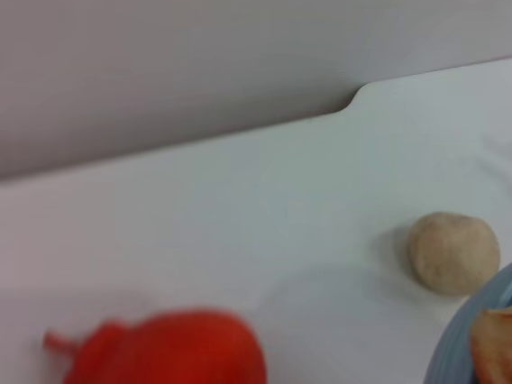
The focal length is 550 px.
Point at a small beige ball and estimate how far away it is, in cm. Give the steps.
Pixel: (452, 251)
Opposite edges: (452, 213), (452, 297)
Span in pixels = 297 − 213 = 84 px
Physical span ≈ 5.3 cm
Distance from the camera = focal length × physical span / span in pixels = 550 × 5.3 / 84 = 34.7 cm
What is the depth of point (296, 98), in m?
0.44
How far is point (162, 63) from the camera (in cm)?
33.0
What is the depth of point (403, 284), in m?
0.36
